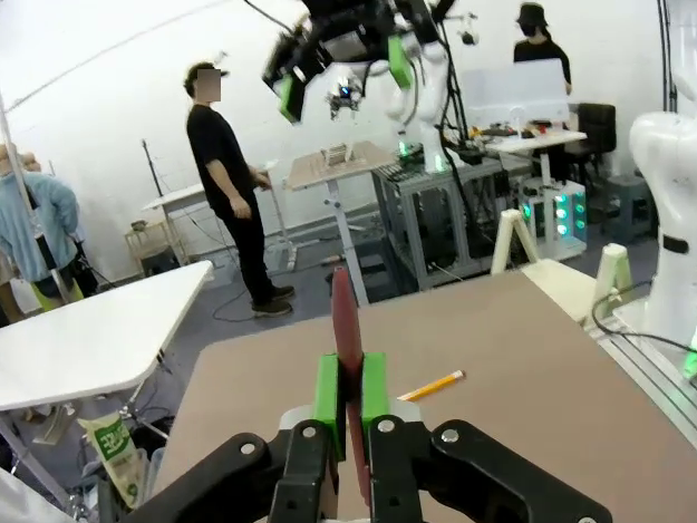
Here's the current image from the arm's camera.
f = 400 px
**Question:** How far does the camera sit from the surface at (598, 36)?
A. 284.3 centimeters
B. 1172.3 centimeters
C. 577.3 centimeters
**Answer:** A. 284.3 centimeters

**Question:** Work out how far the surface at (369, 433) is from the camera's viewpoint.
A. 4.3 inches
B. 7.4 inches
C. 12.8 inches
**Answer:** A. 4.3 inches

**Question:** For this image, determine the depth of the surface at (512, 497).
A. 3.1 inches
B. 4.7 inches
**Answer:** A. 3.1 inches

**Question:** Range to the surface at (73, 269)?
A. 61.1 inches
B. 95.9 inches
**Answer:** B. 95.9 inches

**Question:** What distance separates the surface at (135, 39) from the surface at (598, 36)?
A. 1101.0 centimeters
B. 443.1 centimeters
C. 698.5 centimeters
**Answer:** B. 443.1 centimeters

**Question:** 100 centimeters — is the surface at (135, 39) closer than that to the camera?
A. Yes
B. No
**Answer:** B. No

